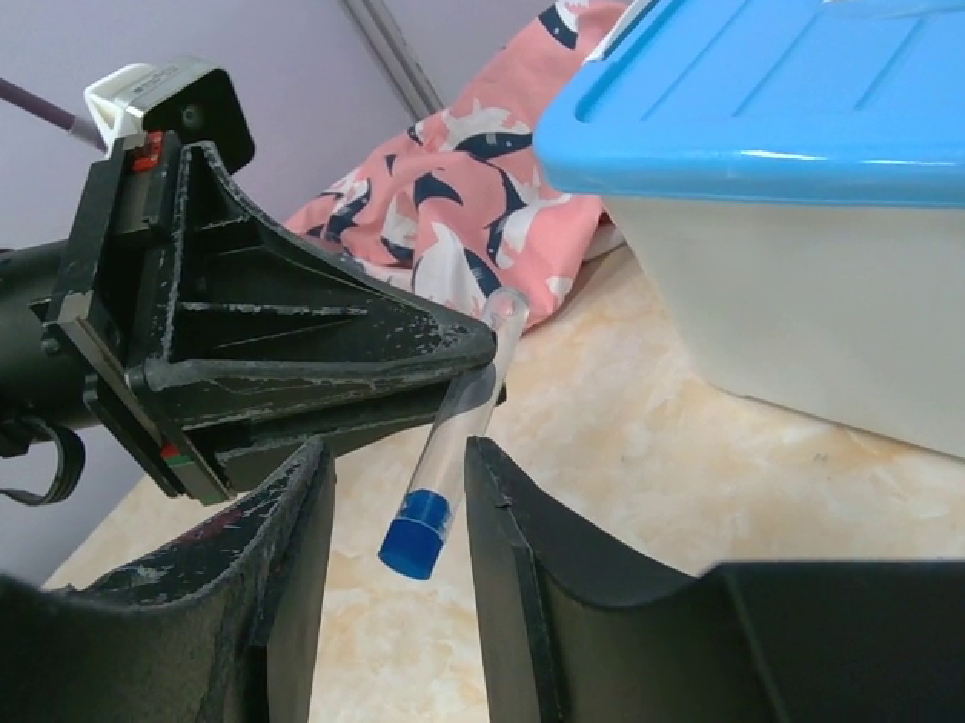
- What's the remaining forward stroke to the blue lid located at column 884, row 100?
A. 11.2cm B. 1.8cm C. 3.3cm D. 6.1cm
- A. 11.2cm
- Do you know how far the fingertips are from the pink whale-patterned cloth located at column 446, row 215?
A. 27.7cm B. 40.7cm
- B. 40.7cm
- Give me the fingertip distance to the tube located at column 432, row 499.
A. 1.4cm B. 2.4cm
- A. 1.4cm
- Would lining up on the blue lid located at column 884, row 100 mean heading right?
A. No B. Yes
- B. Yes
